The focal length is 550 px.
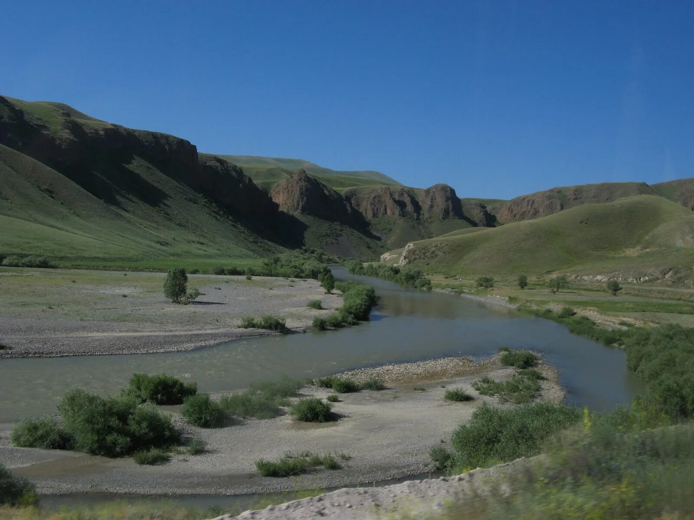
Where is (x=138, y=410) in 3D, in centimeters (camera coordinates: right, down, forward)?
(-623, 449, 1647)

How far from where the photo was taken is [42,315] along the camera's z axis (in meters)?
35.8

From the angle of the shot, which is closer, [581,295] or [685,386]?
[685,386]

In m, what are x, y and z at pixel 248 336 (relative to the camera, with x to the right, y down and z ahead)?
(-6.54, 5.07, 36.56)

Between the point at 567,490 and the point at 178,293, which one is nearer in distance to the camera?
the point at 567,490

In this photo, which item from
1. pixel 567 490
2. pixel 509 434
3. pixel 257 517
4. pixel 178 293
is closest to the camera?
pixel 567 490

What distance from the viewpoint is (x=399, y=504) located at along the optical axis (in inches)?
312

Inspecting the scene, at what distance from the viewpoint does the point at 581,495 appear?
235 inches

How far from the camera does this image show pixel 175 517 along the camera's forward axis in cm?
923

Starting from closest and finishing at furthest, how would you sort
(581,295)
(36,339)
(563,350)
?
1. (36,339)
2. (563,350)
3. (581,295)

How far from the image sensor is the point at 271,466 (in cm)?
1462

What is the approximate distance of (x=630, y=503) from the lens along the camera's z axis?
577 cm

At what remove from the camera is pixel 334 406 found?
21281 millimetres

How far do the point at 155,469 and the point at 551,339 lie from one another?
3385 cm

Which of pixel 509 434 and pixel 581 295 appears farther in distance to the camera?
pixel 581 295

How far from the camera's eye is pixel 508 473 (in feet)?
25.7

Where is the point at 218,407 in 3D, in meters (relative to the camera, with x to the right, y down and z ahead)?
(-4.42, 5.07, 18.95)

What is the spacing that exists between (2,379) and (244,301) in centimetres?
3189

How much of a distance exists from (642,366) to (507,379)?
736cm

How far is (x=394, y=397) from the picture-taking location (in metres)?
23.6

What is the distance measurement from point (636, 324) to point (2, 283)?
179 ft

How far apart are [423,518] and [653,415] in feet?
37.6

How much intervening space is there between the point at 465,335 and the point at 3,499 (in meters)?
36.5
